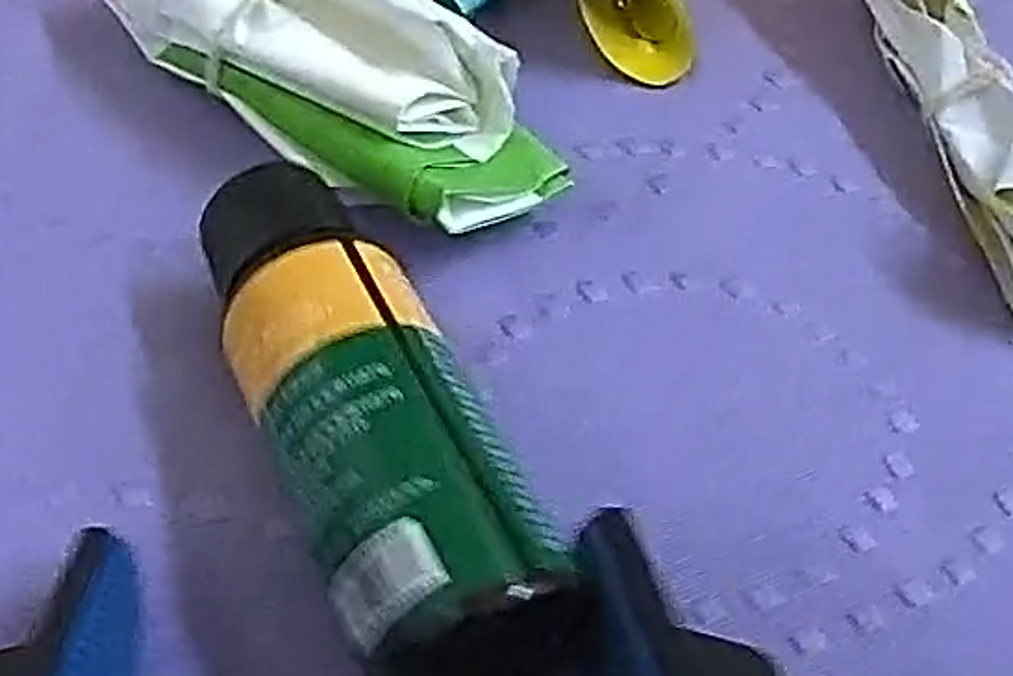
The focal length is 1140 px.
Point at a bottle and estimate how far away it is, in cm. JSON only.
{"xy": [452, 588], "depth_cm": 10.2}
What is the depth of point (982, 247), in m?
0.151
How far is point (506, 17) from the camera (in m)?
0.194
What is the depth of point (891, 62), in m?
0.177
